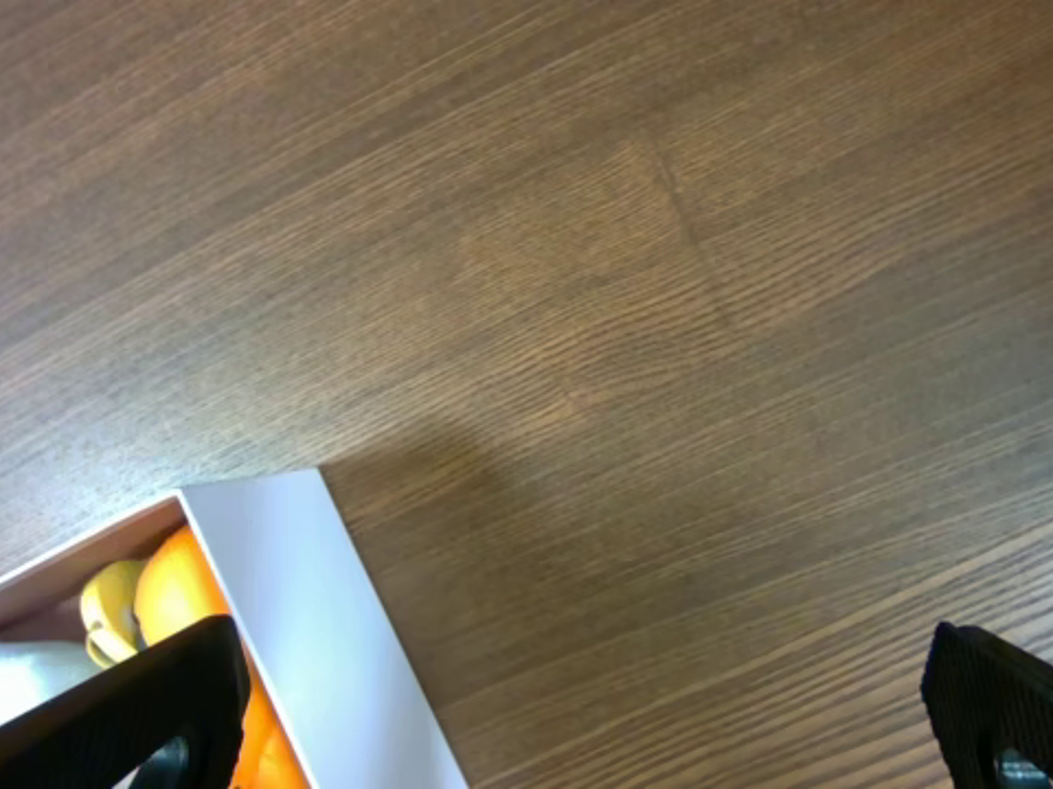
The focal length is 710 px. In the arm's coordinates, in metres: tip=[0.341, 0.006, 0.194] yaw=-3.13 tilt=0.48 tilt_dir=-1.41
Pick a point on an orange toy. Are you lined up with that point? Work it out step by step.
Orange toy: pixel (178, 592)
Spot straight below the gripper: (641, 498)
Gap right in the picture ≈ -0.164 m
Gap up in the picture ≈ -0.031 m
Picture right, in the arm's axes = (cos(yaw), sin(yaw)) = (cos(-3.13), sin(-3.13)) = (-1.000, -0.012)
Picture up, in the arm's axes = (-sin(yaw), cos(yaw)) = (0.012, -1.000)
Move = gap right · picture right + gap up · picture up = -0.164 · (-1.000, -0.012) + (-0.031) · (0.012, -1.000) = (0.164, 0.033) m
Goal = tip + move = (0.341, 0.006) + (0.164, 0.033) = (0.505, 0.039) m
Distance to move = √(0.164² + 0.033²) = 0.167 m
Lined up (within 0.02 m)? 0.167 ≥ 0.02, so no
